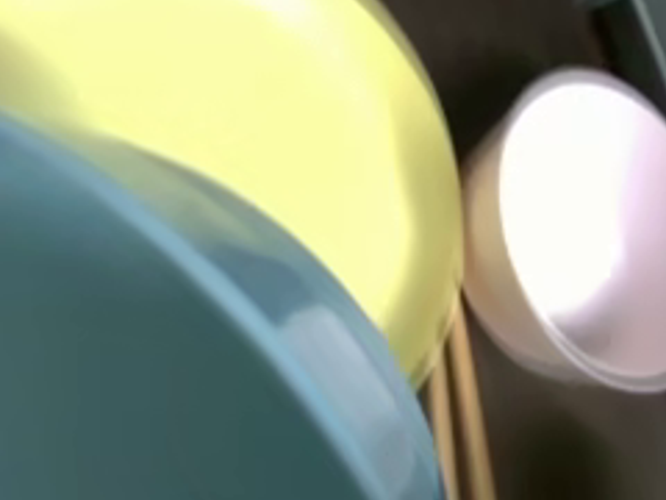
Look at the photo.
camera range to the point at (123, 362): 15 centimeters
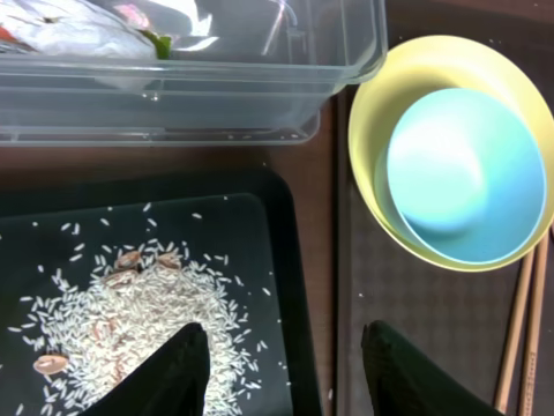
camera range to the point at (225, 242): 26 centimeters
